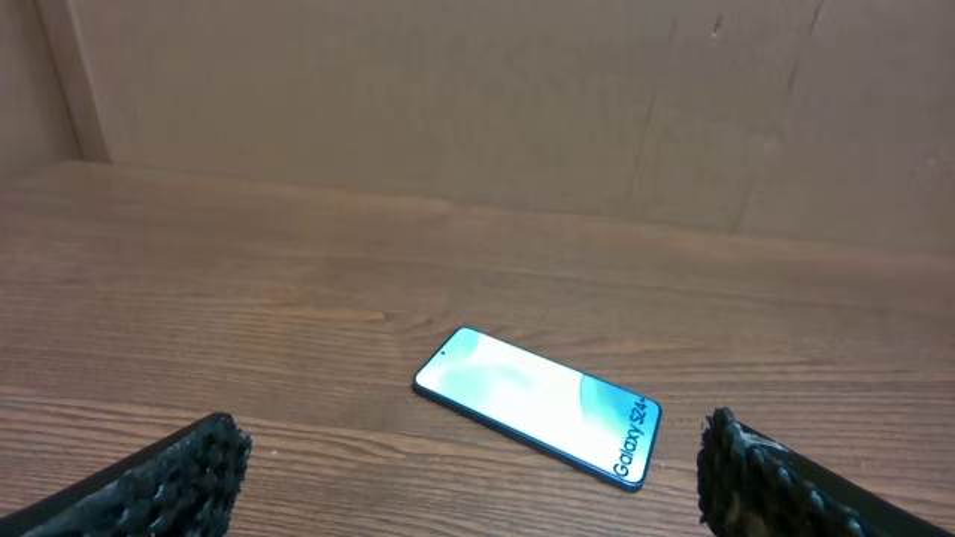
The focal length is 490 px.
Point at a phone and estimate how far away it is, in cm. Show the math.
Pixel: (588, 422)
Opposite edges: (433, 356), (651, 450)
Span in pixels = √((651 - 433)² + (450 - 356)²) = 237 px
Actual span ≈ 15.7 cm
Depth = focal length · actual span / span in pixels = 490 · 15.7 / 237 = 32.5 cm
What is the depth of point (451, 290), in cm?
44.2
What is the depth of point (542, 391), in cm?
33.2
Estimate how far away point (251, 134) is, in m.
0.60
